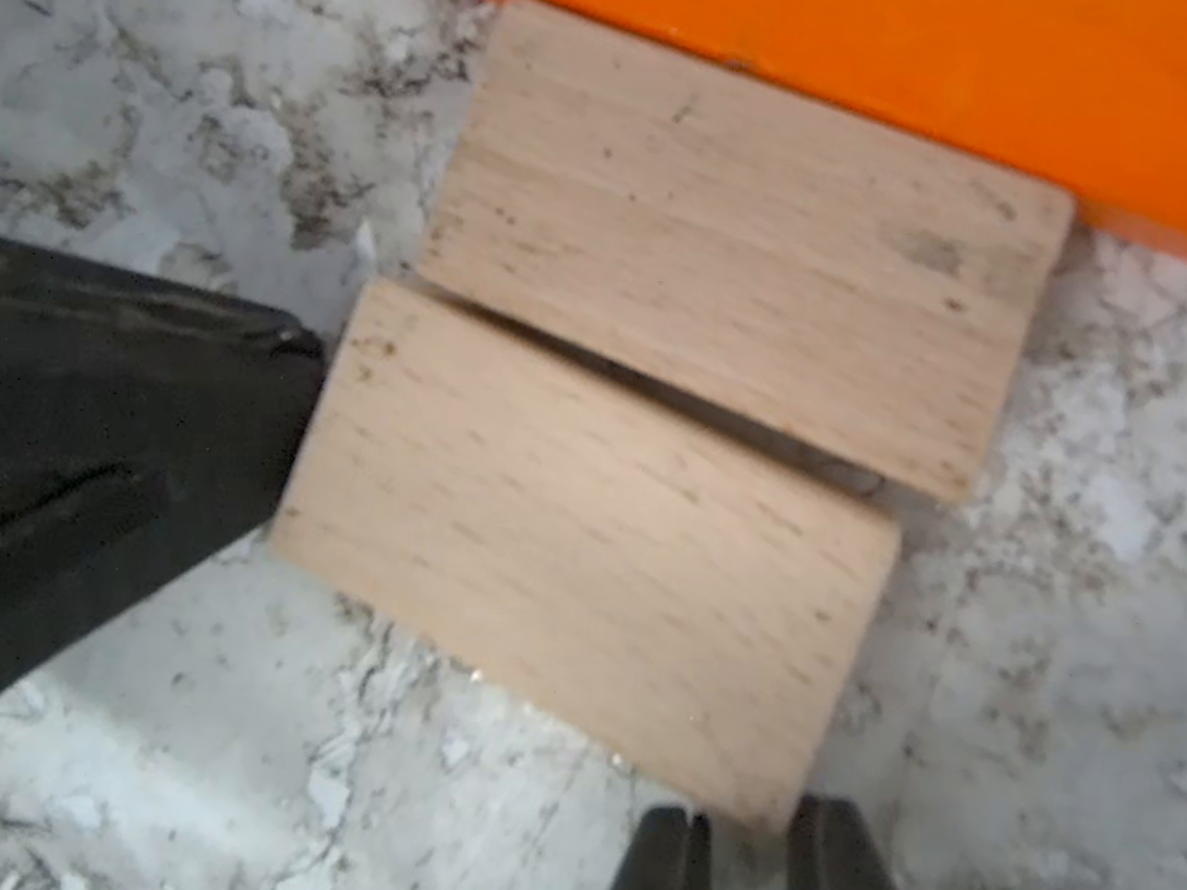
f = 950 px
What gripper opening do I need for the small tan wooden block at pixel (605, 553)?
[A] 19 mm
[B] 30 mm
[B]
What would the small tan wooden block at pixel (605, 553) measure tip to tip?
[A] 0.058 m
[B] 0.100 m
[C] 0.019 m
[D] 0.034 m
[A]
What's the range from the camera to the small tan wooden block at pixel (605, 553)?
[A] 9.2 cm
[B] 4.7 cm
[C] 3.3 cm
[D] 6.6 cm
[A]
